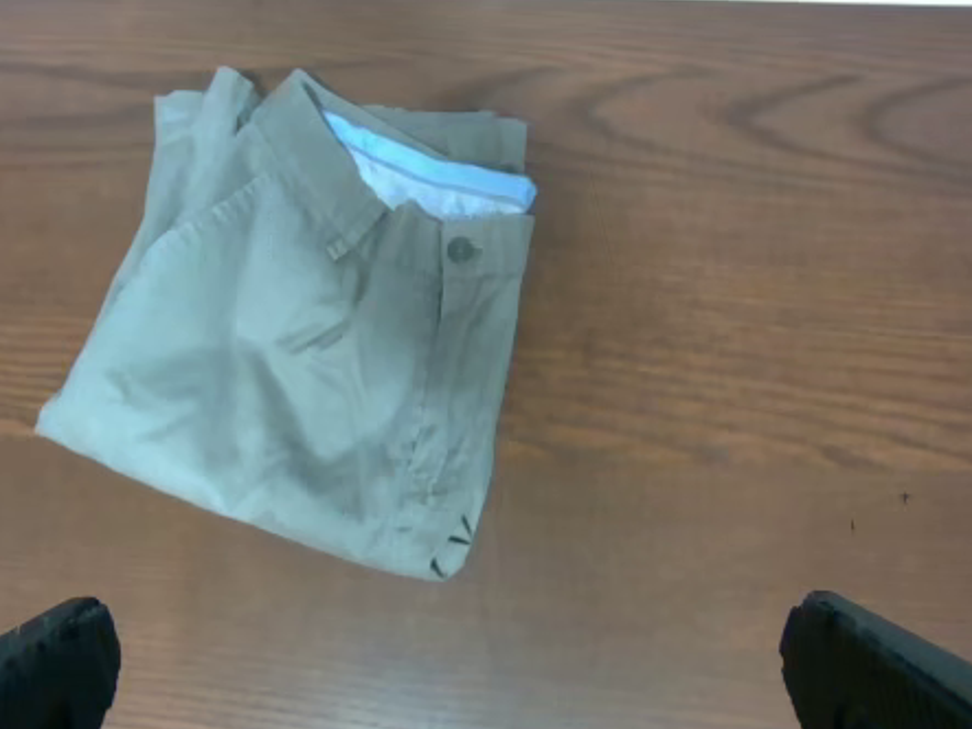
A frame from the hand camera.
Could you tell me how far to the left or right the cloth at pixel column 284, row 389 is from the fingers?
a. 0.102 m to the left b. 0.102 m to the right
a
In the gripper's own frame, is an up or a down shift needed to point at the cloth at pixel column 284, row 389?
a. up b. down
b
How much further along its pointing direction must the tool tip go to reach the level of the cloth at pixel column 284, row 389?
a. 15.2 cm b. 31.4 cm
b
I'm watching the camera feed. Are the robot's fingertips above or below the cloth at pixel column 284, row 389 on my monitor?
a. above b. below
b
